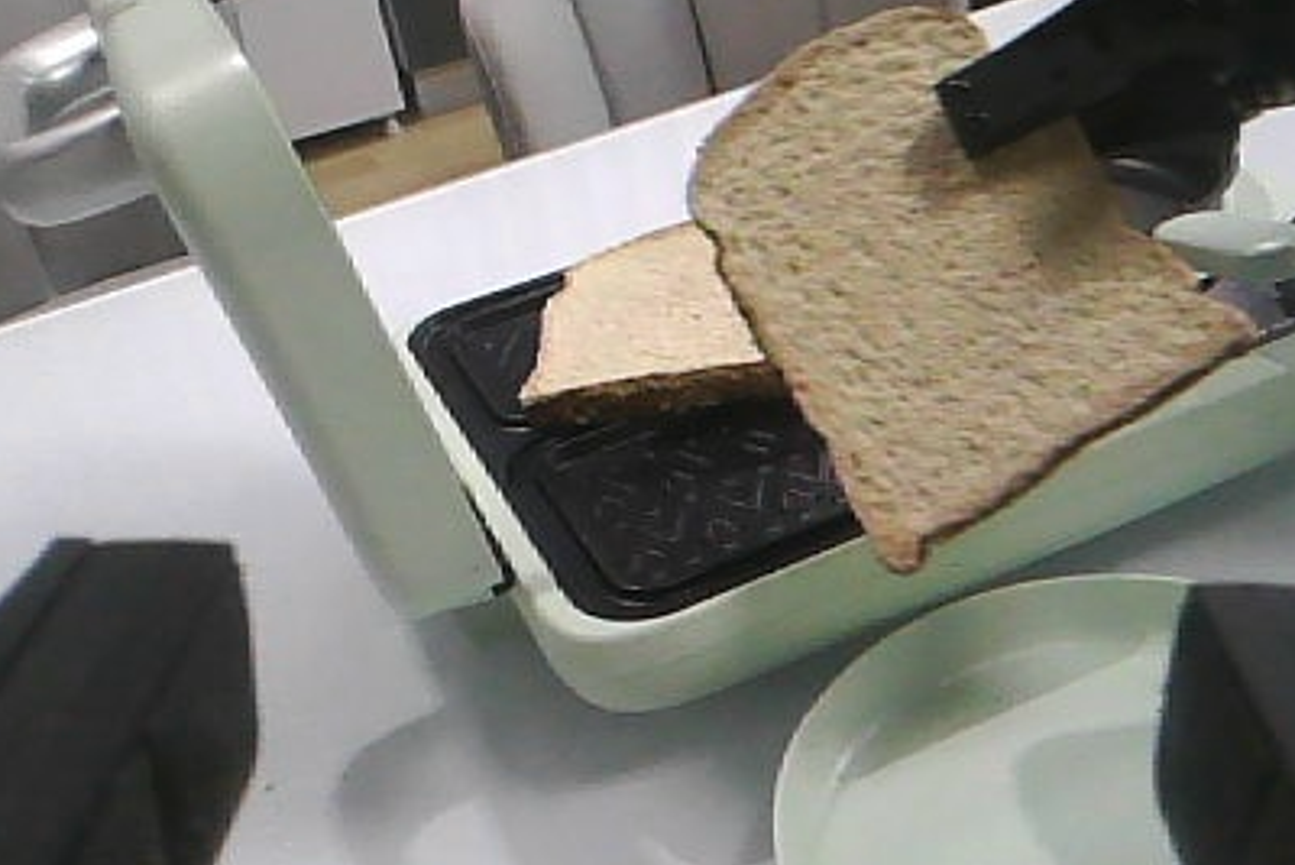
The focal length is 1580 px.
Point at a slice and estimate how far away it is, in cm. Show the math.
Pixel: (959, 312)
Edge pixels: (777, 363), (1088, 152)
Span in pixels = √((1088 − 777)² + (363 − 152)²) = 376 px
Physical span ≈ 9.7 cm
Depth = focal length × physical span / span in pixels = 1580 × 9.7 / 376 = 40.8 cm
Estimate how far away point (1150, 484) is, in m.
0.512
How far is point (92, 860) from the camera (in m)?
0.081
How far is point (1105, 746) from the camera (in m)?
0.454
